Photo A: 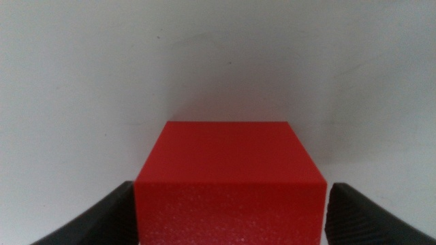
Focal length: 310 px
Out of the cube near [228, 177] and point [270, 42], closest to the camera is the cube near [228, 177].
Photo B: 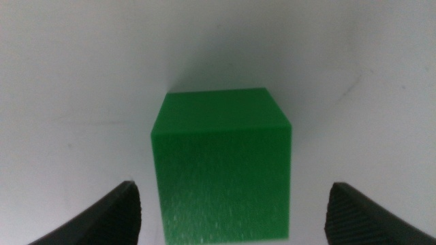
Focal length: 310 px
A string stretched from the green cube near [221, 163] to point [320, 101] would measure 7.0 cm.
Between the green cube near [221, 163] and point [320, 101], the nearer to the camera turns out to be the green cube near [221, 163].
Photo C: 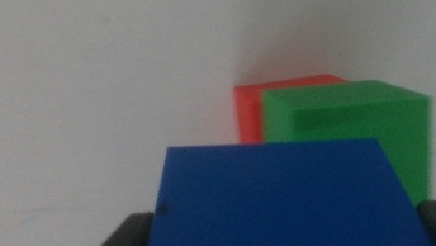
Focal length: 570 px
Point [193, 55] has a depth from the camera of 27.1 cm.
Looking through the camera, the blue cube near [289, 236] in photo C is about 10.2 cm away.
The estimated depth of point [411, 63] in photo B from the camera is 14.5 cm.
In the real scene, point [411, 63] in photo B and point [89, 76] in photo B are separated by 15.0 cm, point to point.
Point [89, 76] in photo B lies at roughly 14.2 cm from the camera.
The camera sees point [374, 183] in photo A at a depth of 13.0 cm.
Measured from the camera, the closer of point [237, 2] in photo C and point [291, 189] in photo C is point [291, 189] in photo C.
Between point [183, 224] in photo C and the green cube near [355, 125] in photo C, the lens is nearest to point [183, 224] in photo C.
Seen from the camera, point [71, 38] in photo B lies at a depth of 13.6 cm.
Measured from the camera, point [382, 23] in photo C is 27.7 cm away.
